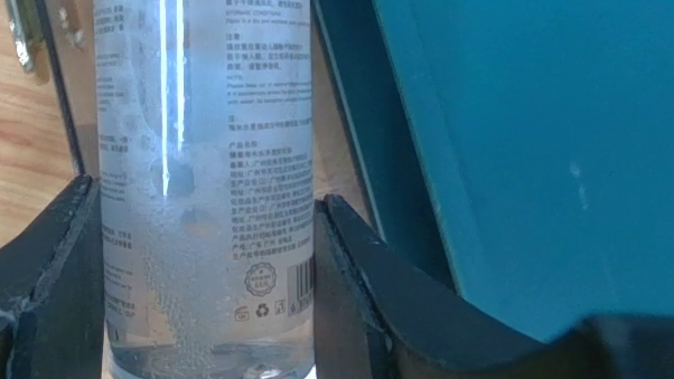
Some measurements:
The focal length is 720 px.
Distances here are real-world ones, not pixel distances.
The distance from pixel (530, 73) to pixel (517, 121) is 0.012 m.
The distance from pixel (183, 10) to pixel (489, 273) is 0.104 m.
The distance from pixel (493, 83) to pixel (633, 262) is 0.054 m.
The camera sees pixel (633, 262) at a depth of 0.188 m.
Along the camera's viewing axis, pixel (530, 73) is 0.186 m out.
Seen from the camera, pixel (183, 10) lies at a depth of 0.118 m.
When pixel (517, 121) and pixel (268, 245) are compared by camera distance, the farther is pixel (517, 121).
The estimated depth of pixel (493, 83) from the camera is 0.185 m.
